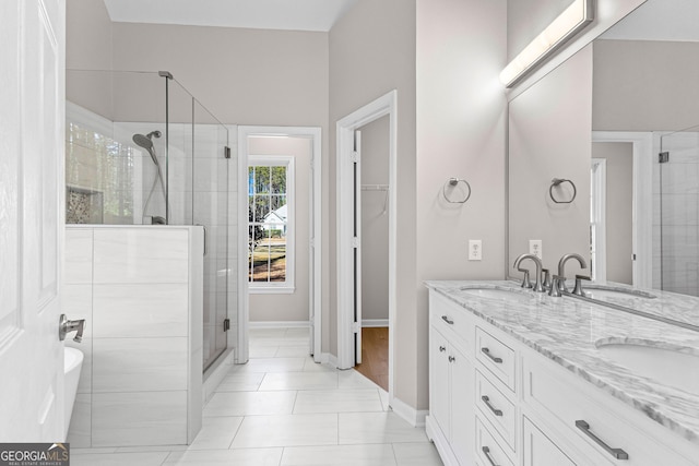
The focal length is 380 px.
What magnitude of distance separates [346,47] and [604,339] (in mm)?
2929

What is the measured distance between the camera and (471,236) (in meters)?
2.38

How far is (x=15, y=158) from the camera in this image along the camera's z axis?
537 millimetres

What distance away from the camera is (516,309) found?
1.50 m

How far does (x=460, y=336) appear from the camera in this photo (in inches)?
68.4

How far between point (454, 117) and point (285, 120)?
171cm

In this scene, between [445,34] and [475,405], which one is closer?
[475,405]

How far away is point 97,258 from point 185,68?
2.11 m

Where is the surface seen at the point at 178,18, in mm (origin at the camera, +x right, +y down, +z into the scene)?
(-1505, -1895, 3324)

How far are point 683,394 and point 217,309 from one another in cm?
303

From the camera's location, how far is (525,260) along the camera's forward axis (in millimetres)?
2203

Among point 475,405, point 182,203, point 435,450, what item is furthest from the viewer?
point 182,203

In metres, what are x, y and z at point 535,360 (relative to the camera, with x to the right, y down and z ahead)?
(0.55, 0.38, 1.11)

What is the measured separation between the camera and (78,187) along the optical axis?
2.15 meters

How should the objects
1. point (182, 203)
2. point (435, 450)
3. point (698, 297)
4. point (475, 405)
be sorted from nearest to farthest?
point (698, 297), point (475, 405), point (435, 450), point (182, 203)

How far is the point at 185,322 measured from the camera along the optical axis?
7.07 feet

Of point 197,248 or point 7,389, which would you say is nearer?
point 7,389

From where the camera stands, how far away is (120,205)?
225 centimetres

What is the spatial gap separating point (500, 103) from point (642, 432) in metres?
2.10

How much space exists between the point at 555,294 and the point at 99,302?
7.75 ft

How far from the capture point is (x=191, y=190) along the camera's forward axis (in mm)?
2783

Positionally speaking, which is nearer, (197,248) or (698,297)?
(698,297)

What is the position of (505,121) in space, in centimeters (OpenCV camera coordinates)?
(99, -71, 240)
